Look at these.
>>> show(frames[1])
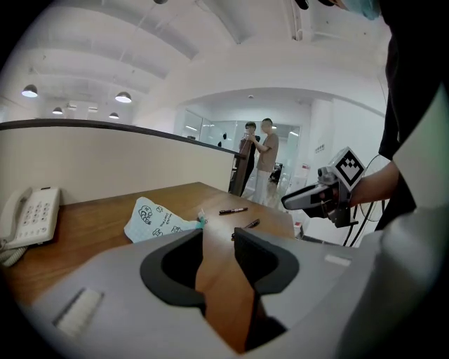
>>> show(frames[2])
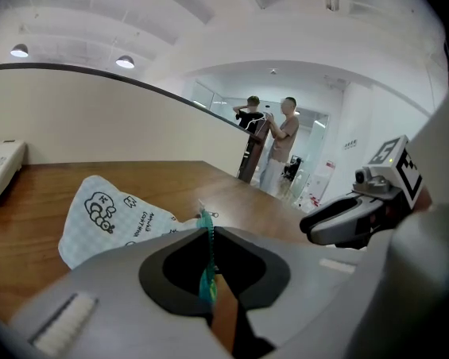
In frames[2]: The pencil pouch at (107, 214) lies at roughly 11 centimeters from the camera.
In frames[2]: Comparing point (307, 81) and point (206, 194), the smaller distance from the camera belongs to point (206, 194).
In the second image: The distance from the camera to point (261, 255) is 6 centimeters.
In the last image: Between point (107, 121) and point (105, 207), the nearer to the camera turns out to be point (105, 207).
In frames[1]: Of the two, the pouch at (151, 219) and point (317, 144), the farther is point (317, 144).
